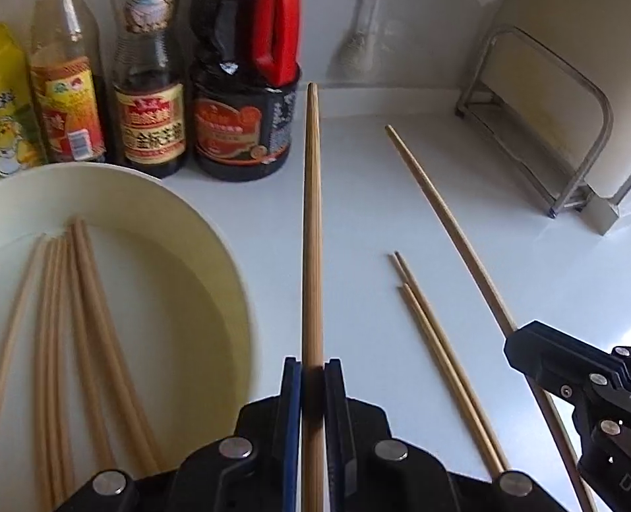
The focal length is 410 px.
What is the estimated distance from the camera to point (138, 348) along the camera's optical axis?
239 millimetres

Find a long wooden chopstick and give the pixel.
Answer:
(311, 236)

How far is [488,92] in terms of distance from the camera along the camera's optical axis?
0.541 metres

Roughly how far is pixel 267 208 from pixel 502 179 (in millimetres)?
301

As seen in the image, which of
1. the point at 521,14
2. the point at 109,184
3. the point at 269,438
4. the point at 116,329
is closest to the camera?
the point at 269,438

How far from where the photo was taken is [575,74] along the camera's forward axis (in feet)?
1.140

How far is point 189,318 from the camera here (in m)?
0.260

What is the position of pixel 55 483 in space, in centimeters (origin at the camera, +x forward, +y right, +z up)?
(16.8, -14.9, -12.9)

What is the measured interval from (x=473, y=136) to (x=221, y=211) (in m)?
0.367

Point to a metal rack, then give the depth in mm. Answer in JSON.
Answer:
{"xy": [544, 118], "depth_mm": 416}

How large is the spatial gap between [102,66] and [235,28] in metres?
0.124

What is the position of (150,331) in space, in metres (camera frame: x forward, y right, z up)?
(0.248, -0.109, -0.049)

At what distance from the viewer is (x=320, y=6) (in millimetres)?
372

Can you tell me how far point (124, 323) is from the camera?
24.8 cm

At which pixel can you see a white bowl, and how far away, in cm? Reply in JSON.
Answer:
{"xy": [221, 250], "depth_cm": 23.4}

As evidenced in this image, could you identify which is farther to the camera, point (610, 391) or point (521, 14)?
point (521, 14)

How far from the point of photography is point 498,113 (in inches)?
21.18

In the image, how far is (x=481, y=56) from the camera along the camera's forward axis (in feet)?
1.545

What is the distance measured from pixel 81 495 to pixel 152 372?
0.186 meters
